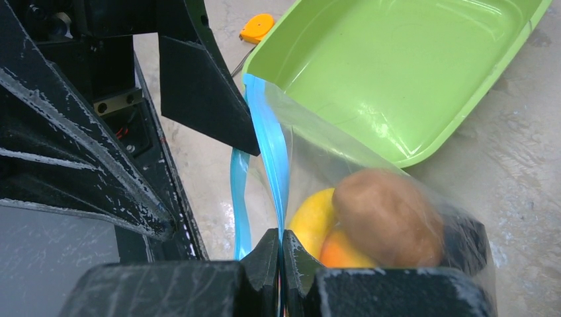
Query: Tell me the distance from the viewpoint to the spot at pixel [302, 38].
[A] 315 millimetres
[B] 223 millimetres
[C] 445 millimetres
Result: [C]
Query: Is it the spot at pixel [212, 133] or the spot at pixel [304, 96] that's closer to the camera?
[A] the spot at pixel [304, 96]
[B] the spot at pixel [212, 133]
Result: [B]
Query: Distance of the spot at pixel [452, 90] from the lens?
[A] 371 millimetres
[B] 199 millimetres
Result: [A]
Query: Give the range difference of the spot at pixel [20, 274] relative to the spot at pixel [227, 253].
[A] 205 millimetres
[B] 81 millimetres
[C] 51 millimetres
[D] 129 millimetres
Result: [B]
